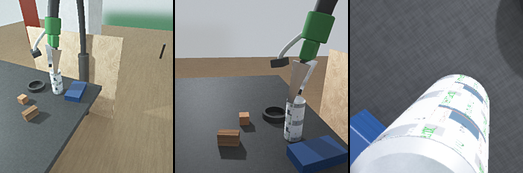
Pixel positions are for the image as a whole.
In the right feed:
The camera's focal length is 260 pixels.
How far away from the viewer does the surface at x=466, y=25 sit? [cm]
20.7 centimeters
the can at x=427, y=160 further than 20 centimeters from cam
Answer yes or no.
no
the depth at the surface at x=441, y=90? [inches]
6.2 inches
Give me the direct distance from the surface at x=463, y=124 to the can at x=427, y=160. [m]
0.031 meters
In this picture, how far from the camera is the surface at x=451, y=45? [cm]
21.2 centimeters
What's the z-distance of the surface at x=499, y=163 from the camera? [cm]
22.6 centimeters
